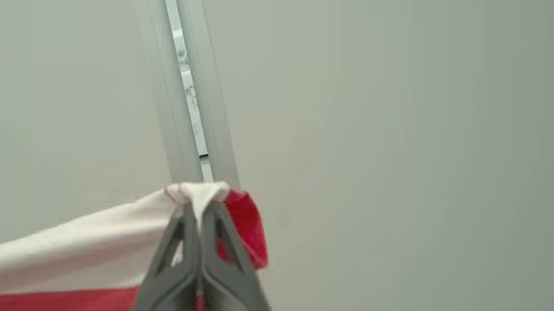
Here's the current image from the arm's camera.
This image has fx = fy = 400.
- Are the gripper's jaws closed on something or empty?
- Closed on something
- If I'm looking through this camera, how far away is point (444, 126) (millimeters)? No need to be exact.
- 479 mm
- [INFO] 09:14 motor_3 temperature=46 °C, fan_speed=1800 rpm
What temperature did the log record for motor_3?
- The log recorded a temperature of 46 °C for motor_3.
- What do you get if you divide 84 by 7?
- 12
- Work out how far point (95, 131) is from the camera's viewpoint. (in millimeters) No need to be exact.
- 485 mm
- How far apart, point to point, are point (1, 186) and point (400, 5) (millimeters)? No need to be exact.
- 554 mm
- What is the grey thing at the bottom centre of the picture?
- A gripper
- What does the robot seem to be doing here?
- Handling a piece of cloth
